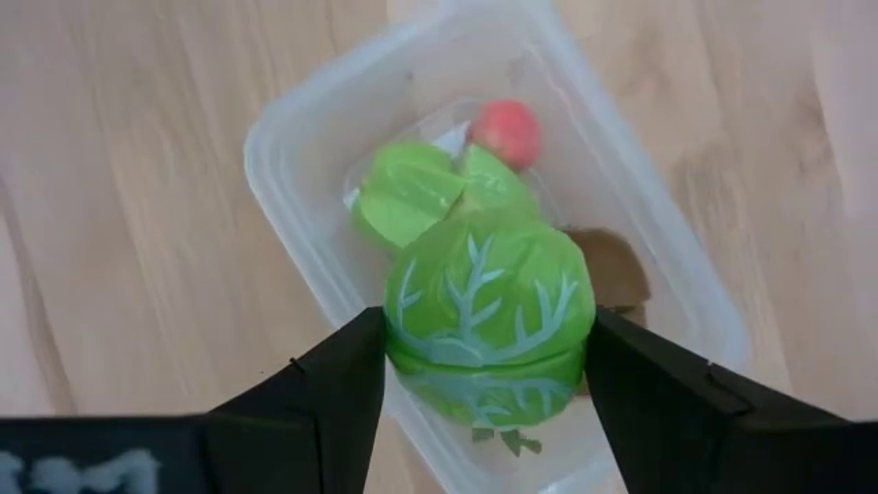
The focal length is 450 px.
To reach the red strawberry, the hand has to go right.
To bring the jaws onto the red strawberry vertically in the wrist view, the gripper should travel 38 millimetres up.
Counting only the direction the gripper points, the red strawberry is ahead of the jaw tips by 84 millimetres.
